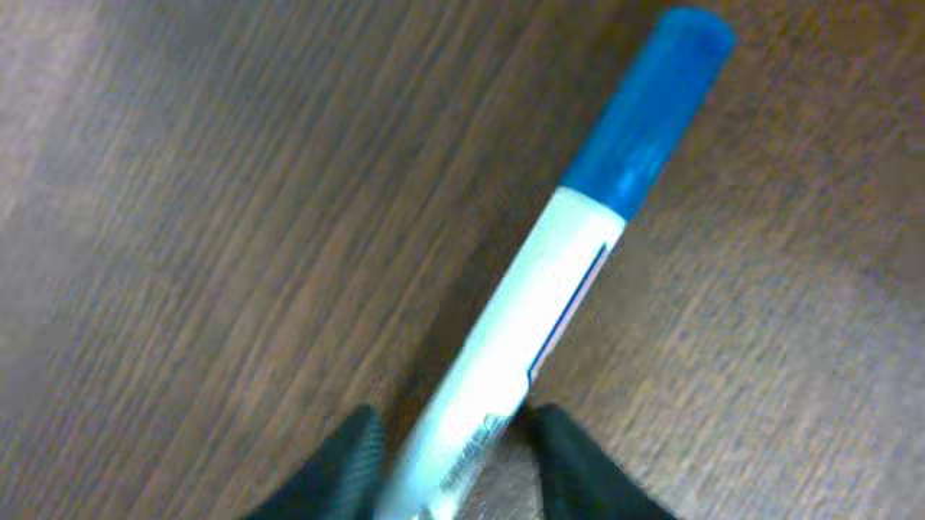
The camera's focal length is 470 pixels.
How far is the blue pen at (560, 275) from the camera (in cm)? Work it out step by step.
Actual span ≈ 1.5 cm
Opposite edges: (519, 250), (585, 290)
Apparent span = sqrt((585 - 519)^2 + (290 - 250)^2) = 77 px
Depth = focal length * actual span / apparent span = 470 * 1.5 / 77 = 9.2 cm
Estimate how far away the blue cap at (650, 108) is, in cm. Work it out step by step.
Actual span ≈ 1.3 cm
Opposite edges: (621, 90), (684, 128)
Apparent span = sqrt((684 - 621)^2 + (128 - 90)^2) = 74 px
Depth = focal length * actual span / apparent span = 470 * 1.3 / 74 = 8.3 cm
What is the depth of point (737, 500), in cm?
9.6
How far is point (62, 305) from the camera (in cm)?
12.5
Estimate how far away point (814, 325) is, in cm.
9.4
